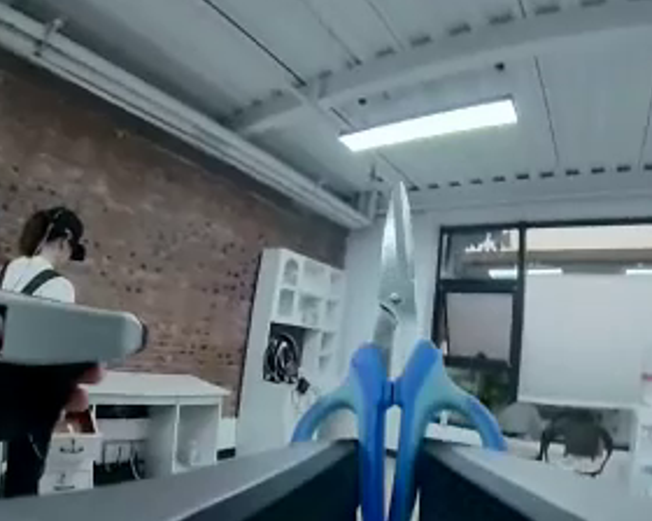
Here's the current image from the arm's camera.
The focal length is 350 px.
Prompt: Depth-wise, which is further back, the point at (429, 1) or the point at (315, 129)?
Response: point at (315, 129)

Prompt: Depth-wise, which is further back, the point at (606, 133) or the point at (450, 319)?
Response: point at (450, 319)

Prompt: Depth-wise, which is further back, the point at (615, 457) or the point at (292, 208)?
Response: point at (292, 208)

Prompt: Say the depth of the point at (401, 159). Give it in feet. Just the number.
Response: 10.4

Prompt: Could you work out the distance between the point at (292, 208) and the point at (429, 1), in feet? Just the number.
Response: 7.9

